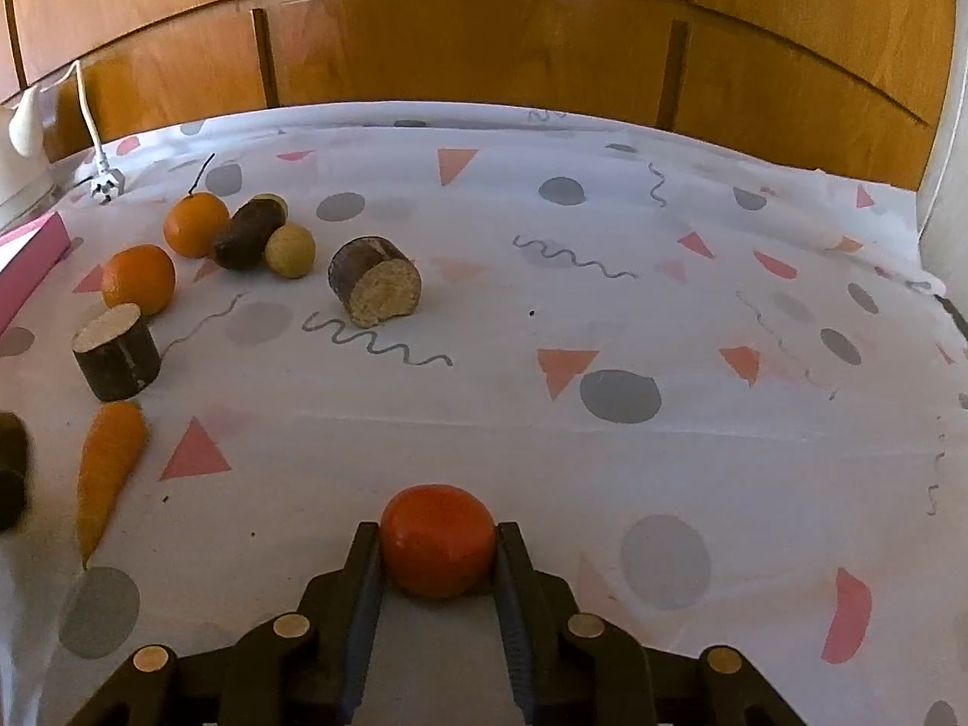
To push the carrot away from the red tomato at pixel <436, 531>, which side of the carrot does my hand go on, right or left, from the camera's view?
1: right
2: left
1
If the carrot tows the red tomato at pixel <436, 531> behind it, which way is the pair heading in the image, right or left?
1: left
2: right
1
